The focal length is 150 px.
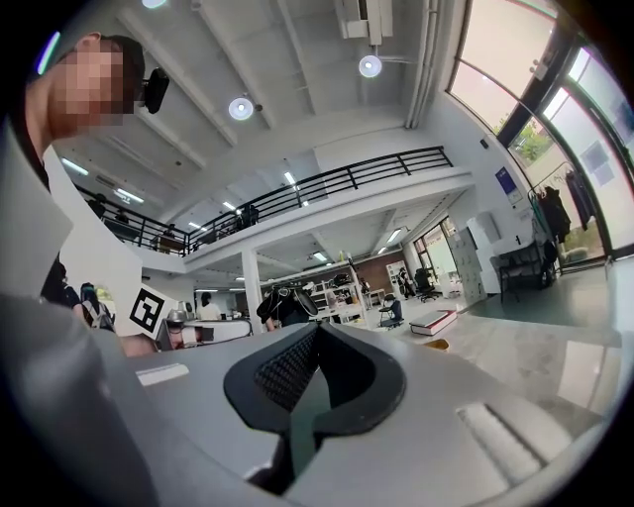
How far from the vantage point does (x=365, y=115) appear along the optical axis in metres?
3.39

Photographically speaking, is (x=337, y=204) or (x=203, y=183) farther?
(x=203, y=183)

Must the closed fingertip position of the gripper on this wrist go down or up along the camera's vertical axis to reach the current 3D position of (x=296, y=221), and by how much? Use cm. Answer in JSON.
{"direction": "up", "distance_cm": 61.7}

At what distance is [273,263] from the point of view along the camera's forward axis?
4.82m

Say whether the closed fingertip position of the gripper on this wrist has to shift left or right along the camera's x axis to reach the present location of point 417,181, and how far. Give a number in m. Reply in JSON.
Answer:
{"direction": "right", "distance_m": 1.929}

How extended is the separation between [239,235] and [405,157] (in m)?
4.24

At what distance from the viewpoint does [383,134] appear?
332.6 cm

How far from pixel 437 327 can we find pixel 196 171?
7163 millimetres

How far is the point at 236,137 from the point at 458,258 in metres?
7.50

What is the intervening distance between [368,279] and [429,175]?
4.76m

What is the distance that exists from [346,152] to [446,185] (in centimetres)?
249.8

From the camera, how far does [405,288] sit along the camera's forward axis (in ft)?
19.42

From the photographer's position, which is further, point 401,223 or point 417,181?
point 401,223

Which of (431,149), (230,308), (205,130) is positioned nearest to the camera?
(431,149)

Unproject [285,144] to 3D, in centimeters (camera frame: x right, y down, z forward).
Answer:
(-98.7, -309.1, 376.4)

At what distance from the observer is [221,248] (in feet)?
10.35

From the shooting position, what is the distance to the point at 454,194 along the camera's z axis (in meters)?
2.88

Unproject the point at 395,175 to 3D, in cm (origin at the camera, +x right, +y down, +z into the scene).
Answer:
(168.0, -163.9, 289.0)

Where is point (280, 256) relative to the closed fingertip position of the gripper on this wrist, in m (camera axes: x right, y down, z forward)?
(-1.280, 0.183, 4.739)

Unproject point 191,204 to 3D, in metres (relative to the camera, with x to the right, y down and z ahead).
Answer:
(-4.554, -1.618, 4.228)

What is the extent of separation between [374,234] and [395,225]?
2.446 ft

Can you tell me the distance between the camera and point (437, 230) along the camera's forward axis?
454.1cm

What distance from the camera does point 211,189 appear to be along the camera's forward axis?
13.142 ft

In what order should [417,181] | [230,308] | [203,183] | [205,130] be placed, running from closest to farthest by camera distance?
[417,181] < [205,130] < [203,183] < [230,308]

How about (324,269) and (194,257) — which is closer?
(324,269)

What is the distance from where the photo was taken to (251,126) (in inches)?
144.45

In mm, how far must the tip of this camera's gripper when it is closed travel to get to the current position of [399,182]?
3196
